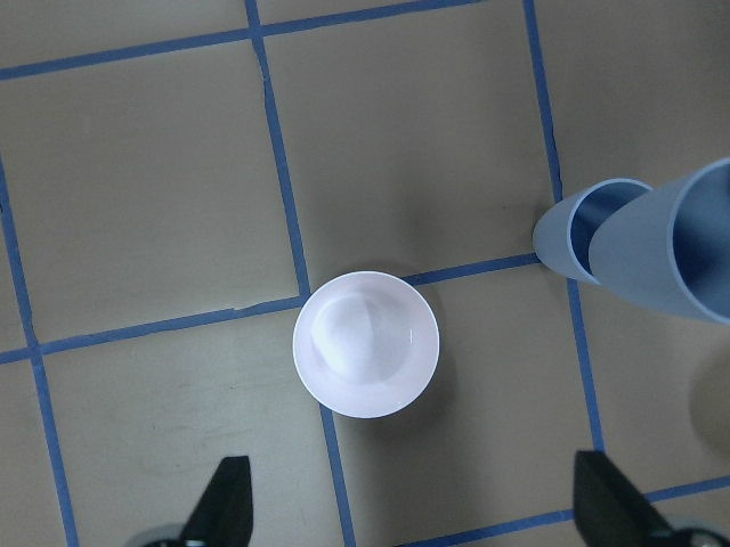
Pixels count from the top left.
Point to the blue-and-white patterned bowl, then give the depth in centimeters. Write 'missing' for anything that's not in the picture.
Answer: missing
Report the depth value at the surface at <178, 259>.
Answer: Approximately 46.7cm
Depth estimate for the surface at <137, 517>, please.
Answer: Approximately 47.6cm
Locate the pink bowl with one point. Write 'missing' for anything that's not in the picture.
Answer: <365, 345>
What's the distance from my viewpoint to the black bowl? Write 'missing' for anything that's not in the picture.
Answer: missing
